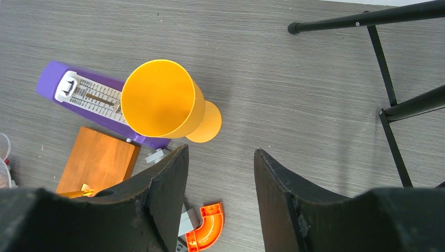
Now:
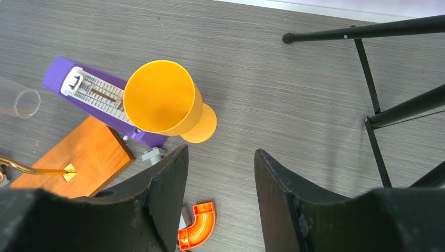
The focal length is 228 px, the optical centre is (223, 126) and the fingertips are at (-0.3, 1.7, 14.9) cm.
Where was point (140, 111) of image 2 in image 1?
[140, 113]
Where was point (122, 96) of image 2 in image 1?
[120, 99]
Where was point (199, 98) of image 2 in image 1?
[201, 97]
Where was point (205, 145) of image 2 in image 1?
[210, 145]
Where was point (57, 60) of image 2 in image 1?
[50, 65]
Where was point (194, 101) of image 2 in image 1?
[195, 101]
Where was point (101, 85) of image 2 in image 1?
[98, 89]
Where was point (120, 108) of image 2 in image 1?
[119, 112]
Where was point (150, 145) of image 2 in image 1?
[154, 147]
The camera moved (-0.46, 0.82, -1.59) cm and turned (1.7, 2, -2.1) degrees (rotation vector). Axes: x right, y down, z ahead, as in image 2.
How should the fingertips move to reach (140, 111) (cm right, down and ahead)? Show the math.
In image 1: (140, 113)
Lens distortion: small
With the camera's turn undone = (140, 113) rotated by (-1.7, -2, 2.1) degrees = (131, 116)
Shift in x = 131 - 140 = -9 px, too small to triangulate
Depth: about 27.7 cm
Right of the camera = (x - centre x) * depth / focal length = (140 - 223) * 27.7 / 228 = -10.1 cm
Down from the camera = (y - centre y) * depth / focal length = (111 - 126) * 27.7 / 228 = -1.8 cm
From the fingertips = (right, down, depth) - fingertips = (-10.1, -1.8, 27.7) - (-0.3, 1.7, 14.9) = (-9.8, -3.5, 12.8) cm
Between the fingers? no
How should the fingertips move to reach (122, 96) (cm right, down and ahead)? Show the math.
In image 1: (120, 99)
Lens distortion: small
With the camera's turn undone = (120, 99) rotated by (-1.7, -2, 2.1) degrees = (112, 102)
Shift in x = 112 - 122 = -10 px
Pixels from centre = 112 - 223 = -111 px
Depth = (focal length * move right - pixels from centre * move ahead) / shift = (228 * (-0.46) - (-111) * (-1.59)) / (-10) = (-104.88 - 176.49) / (-10) = -281.37 / (-10) = 28.1 cm
Right of the camera: about -12.7 cm
Down from the camera: about -3.7 cm
From the fingertips = (right, down, depth) - fingertips = (-12.7, -3.7, 28.1) - (-0.3, 1.7, 14.9) = (-12.4, -5.4, 13.2) cm
Between the fingers? no
